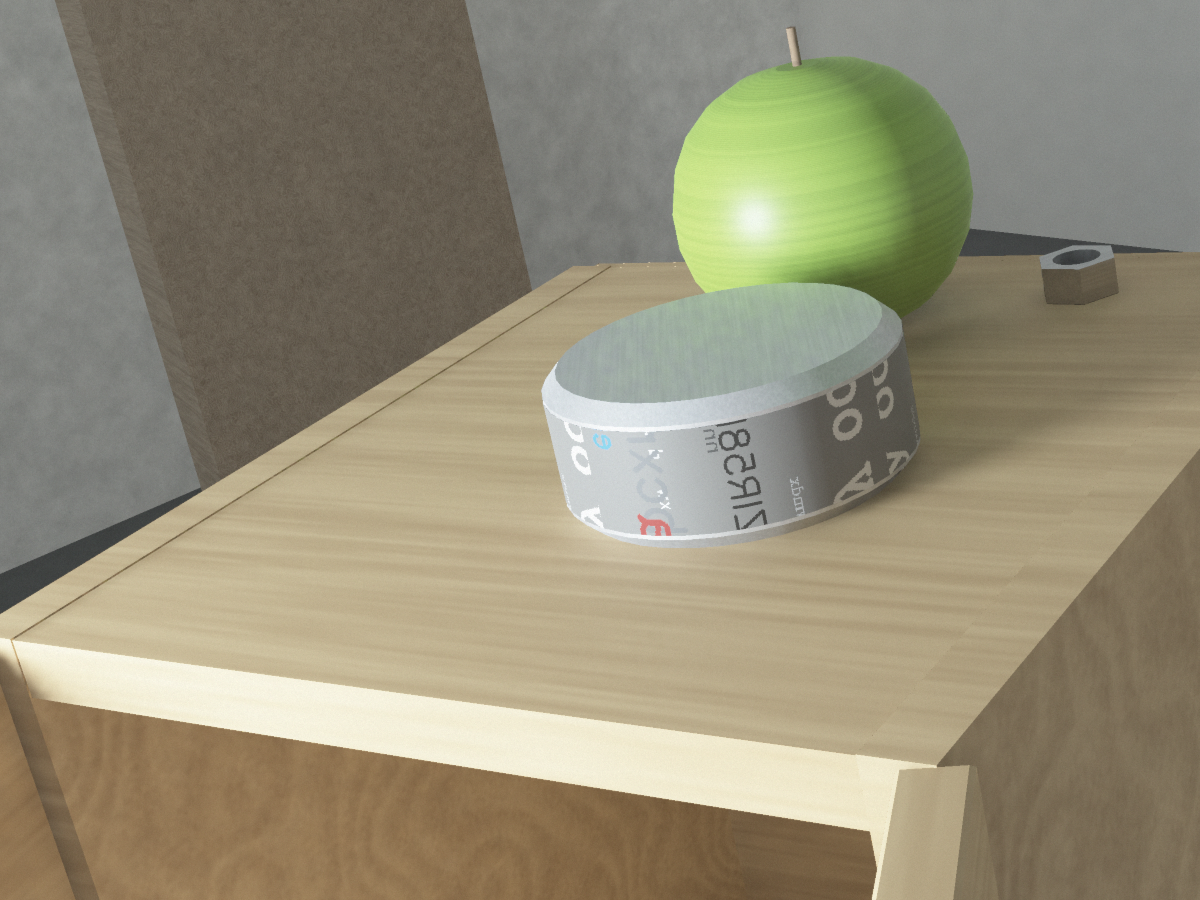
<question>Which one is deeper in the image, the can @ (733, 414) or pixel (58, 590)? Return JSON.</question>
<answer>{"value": "pixel (58, 590)"}</answer>
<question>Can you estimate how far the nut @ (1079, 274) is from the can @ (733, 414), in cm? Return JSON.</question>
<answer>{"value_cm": 15.3}</answer>
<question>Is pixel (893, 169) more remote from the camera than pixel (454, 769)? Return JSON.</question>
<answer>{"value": false}</answer>
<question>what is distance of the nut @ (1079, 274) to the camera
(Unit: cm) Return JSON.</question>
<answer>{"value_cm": 55.6}</answer>
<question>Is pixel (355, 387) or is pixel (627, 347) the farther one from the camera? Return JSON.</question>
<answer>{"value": "pixel (355, 387)"}</answer>
